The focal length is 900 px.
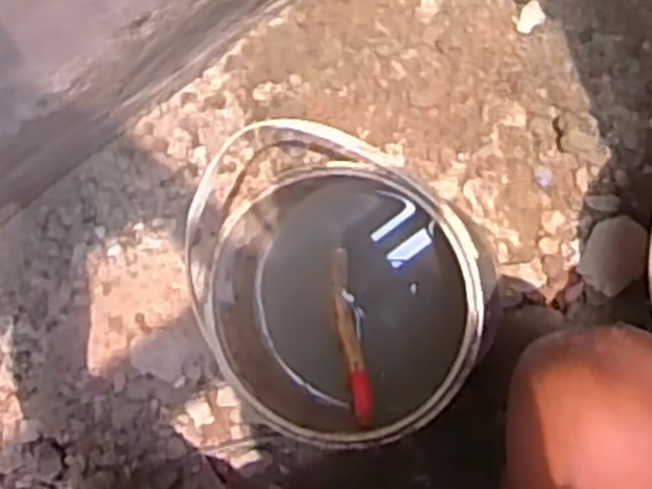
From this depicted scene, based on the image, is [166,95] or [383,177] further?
[166,95]

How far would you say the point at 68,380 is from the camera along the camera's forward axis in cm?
80.2

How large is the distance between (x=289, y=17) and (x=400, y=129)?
0.446 feet

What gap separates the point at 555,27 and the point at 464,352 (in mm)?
337

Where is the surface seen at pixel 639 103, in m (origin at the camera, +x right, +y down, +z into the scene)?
(0.257, -0.115, 0.732)

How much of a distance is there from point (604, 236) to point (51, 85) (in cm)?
44.2

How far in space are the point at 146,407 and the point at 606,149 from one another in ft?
1.464

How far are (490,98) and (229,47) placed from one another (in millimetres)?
229

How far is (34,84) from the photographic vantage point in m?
0.586

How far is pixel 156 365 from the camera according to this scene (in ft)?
2.567

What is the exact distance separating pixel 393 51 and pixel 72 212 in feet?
1.046

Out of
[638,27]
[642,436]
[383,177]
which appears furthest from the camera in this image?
[638,27]

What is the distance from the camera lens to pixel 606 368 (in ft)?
1.375

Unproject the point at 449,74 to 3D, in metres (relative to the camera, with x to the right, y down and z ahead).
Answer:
(0.105, -0.145, 0.766)

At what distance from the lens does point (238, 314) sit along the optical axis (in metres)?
0.640

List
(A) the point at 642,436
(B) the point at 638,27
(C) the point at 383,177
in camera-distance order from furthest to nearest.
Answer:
(B) the point at 638,27 > (C) the point at 383,177 > (A) the point at 642,436

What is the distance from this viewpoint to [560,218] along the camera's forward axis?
744mm

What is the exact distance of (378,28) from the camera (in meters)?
0.769

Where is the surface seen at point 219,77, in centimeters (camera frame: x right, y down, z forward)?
(-9.4, -14.8, 79.8)

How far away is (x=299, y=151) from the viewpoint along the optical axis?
780 millimetres

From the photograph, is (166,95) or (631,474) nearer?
(631,474)

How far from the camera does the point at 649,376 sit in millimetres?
418
